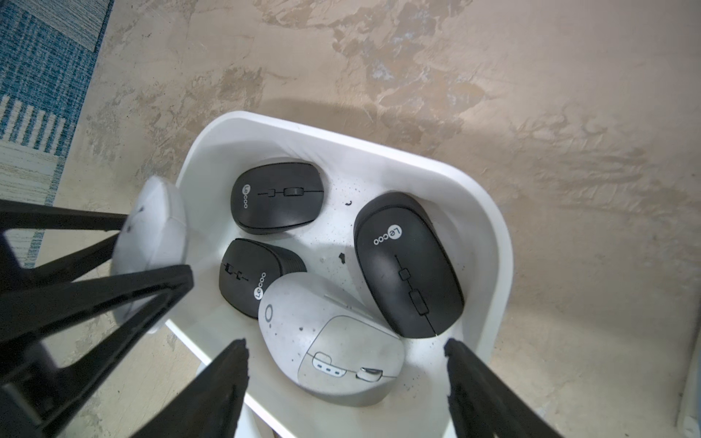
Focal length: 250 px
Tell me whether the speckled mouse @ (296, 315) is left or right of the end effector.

Looks like left.

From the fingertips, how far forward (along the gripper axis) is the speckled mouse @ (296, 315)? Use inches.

Roughly 2.1 in ahead of the tips.

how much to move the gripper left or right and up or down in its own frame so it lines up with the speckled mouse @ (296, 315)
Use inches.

It's 1.3 in left and 1.5 in down.

